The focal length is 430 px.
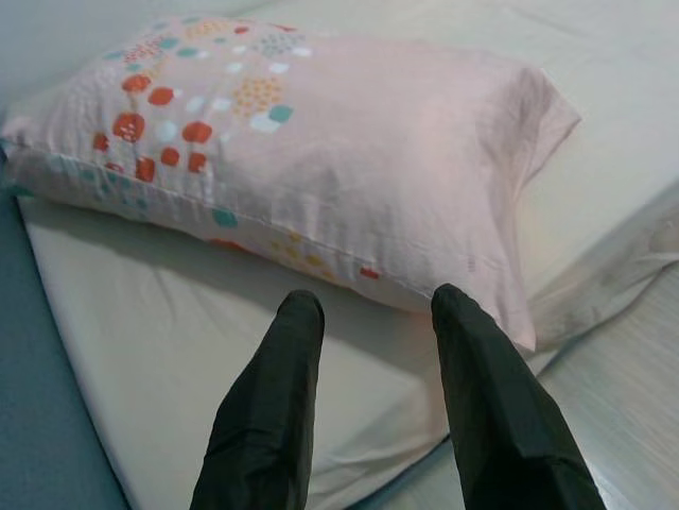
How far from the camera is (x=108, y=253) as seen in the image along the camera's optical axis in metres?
0.552

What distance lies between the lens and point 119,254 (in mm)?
549

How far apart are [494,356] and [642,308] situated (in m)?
1.006

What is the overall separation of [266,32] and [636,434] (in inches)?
33.67

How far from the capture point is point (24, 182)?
54.7 centimetres

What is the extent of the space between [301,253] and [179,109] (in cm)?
21.0

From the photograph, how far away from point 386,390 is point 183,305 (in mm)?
247

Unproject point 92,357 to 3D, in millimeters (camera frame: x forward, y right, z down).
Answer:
(467, -264, 107)

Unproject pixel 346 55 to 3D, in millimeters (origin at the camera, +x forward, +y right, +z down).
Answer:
(471, 8, -219)

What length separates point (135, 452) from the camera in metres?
0.406

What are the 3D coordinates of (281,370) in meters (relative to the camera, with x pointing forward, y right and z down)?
(0.072, -0.010, 0.019)

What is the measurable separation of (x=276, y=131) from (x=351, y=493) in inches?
14.29

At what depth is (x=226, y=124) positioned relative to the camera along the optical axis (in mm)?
436

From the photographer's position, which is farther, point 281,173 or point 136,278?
point 136,278

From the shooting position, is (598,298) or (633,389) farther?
(633,389)

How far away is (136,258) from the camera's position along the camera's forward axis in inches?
21.33

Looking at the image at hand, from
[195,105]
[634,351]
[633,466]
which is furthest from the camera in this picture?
[634,351]

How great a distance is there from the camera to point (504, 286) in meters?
0.348

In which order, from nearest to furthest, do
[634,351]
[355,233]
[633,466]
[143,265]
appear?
[355,233], [143,265], [633,466], [634,351]

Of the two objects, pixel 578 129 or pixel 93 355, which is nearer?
pixel 93 355

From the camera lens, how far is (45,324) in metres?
0.488

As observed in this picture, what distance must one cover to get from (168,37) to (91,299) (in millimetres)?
336

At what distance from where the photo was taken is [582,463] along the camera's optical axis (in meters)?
0.062
